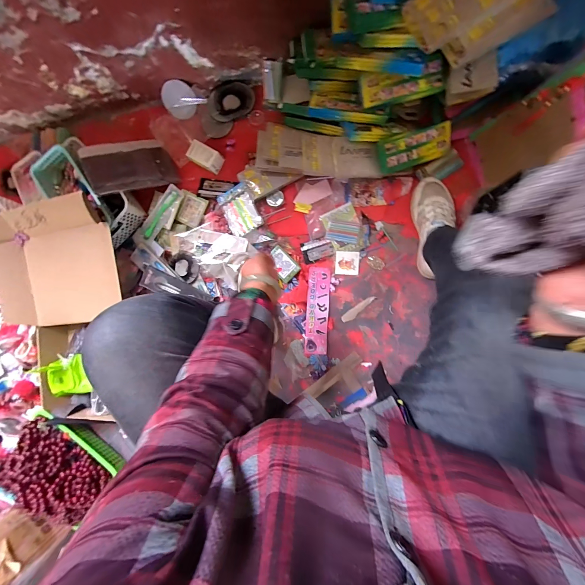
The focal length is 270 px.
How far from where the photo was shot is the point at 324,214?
716 millimetres

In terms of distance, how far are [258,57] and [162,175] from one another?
1.326 ft

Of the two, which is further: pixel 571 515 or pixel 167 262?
pixel 167 262

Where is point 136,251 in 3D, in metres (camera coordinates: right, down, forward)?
(-0.462, -0.122, 0.790)

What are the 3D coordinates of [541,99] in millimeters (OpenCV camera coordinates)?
(471, -364, 504)

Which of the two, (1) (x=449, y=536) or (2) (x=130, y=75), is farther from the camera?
(2) (x=130, y=75)

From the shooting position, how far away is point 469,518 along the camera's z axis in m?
0.17

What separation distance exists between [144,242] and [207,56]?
511mm

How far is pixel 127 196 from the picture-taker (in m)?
0.74

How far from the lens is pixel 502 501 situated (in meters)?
0.19

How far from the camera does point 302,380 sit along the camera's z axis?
0.75 metres

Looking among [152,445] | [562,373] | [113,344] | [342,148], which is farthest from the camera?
[342,148]

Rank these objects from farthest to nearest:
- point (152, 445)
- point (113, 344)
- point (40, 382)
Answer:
point (40, 382)
point (113, 344)
point (152, 445)

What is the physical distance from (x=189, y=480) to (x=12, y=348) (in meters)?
1.06

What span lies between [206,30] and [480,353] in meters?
0.84

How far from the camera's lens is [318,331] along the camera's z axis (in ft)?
2.37

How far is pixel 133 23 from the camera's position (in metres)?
0.58

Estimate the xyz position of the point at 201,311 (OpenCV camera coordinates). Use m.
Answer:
(-0.132, 0.027, 0.386)

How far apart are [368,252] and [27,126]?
1125 millimetres

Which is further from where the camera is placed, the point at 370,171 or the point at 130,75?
the point at 130,75

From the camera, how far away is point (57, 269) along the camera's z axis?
78.2cm

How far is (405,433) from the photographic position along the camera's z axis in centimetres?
25.5

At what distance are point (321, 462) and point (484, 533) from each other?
0.344 ft
